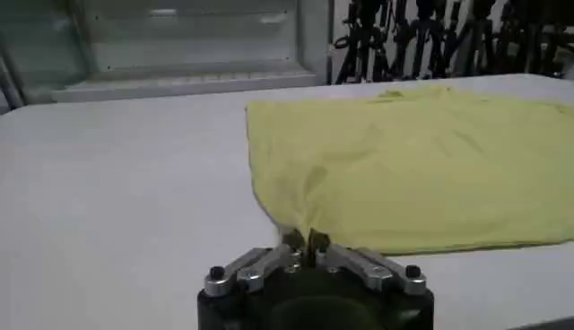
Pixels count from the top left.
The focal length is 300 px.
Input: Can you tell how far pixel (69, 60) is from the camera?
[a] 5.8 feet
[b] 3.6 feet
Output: b
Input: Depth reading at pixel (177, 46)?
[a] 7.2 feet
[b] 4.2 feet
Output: b
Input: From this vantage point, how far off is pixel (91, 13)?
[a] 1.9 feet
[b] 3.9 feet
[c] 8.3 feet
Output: b
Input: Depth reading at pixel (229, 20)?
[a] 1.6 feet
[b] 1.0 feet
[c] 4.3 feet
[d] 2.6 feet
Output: c
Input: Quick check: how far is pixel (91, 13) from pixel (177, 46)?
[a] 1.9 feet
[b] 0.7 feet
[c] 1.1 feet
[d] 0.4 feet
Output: c
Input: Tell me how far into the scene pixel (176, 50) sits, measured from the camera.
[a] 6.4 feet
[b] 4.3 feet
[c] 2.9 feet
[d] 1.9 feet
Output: b
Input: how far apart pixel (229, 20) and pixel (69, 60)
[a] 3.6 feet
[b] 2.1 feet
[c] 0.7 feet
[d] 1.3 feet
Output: b
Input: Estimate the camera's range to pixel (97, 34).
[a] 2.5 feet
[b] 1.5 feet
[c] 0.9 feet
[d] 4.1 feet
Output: d
